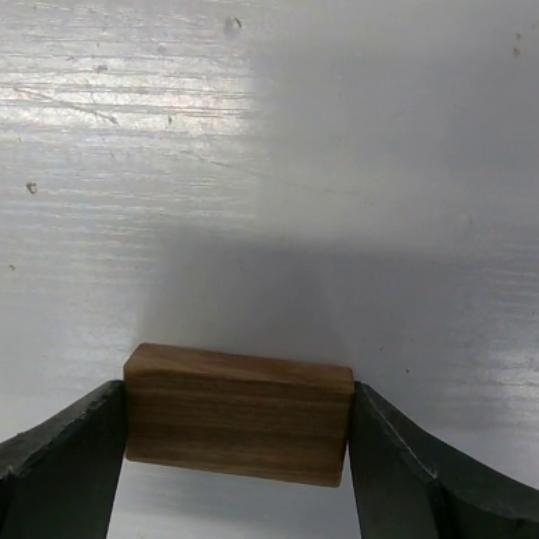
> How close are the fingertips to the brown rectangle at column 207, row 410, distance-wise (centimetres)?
1.0 cm
